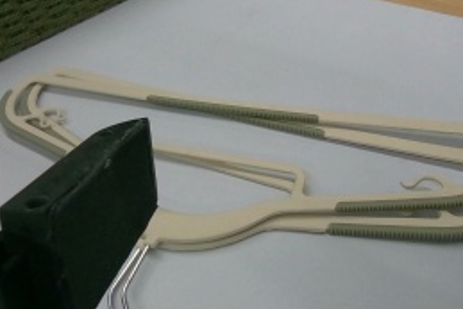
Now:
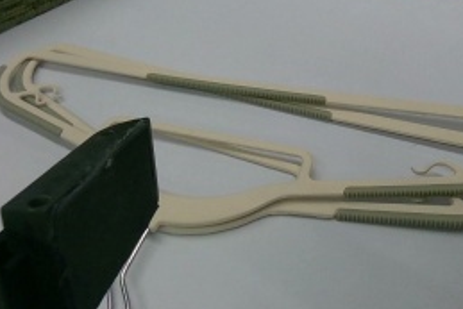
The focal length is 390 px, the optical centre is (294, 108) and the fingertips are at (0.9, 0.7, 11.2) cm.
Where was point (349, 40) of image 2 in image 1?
[341, 60]
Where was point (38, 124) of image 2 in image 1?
[43, 146]
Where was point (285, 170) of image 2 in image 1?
[279, 187]
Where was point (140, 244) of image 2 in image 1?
[140, 261]
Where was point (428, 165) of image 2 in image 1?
[416, 179]
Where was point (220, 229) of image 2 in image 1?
[217, 245]
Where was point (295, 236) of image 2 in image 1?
[290, 251]
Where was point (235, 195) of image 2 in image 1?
[231, 212]
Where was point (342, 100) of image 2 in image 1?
[334, 118]
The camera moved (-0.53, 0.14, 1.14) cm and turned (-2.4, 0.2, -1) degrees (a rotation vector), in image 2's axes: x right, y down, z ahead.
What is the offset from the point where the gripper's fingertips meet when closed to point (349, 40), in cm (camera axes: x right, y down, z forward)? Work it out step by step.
In image 1: (341, 60)
Lens distortion: small
Without the rotation = (341, 60) rotated by (2.4, -0.2, 1) degrees = (341, 44)
Parallax in x = 341 − 349 = -8 px, too small to triangulate
Estimated depth ≈ 35.4 cm
Right of the camera = (x − centre x) × depth ÷ focal length = (349 − 294) × 35.4 ÷ 390 = 5.0 cm
Down from the camera = (y − centre y) × depth ÷ focal length = (40 − 108) × 35.4 ÷ 390 = -6.2 cm
From the fingertips = (right, down, depth) − fingertips = (5.0, -6.2, 35.4) − (0.9, 0.7, 11.2) = (4.1, -6.9, 24.2) cm
Between the fingers? no
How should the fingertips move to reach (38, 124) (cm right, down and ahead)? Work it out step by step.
In image 1: (43, 146)
Lens distortion: small
Without the rotation = (43, 146) rotated by (2.4, -0.2, 1) degrees = (41, 125)
Parallax in x = 41 − 38 = 3 px, too small to triangulate
Estimated depth ≈ 28.9 cm
Right of the camera ≈ -19.2 cm
Down from the camera ≈ 1.2 cm
From the fingertips = (right, down, depth) − fingertips = (-19.2, 1.2, 28.9) − (0.9, 0.7, 11.2) = (-20.1, 0.5, 17.7) cm
Between the fingers? no
